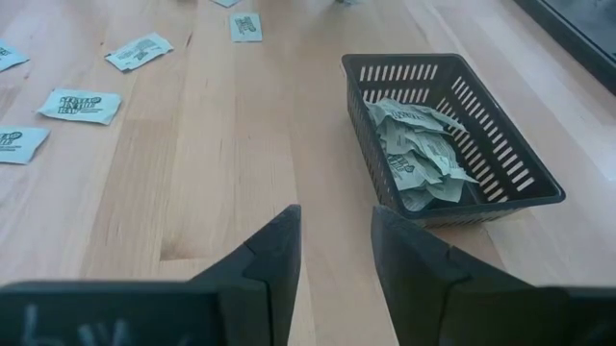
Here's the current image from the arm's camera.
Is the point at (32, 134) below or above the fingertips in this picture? Above.
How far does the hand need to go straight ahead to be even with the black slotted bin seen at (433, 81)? Approx. 0.21 m.
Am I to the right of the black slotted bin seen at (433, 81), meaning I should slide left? No.
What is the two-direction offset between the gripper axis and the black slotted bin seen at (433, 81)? Right by 0.11 m, then up by 0.03 m.
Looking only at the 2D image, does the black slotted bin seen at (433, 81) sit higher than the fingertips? Yes.
